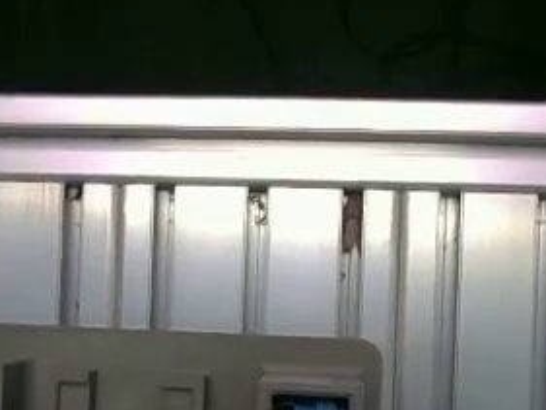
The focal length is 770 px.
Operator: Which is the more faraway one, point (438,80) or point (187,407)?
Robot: Point (438,80).
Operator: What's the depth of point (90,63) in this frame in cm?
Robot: About 117.0 cm.
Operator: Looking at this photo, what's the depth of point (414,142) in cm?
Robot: About 32.7 cm.
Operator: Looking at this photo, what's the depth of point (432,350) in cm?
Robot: About 31.5 cm.
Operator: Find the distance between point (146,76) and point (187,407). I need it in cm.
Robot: About 91.3 cm.
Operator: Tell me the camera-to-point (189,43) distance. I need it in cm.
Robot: About 116.7 cm.
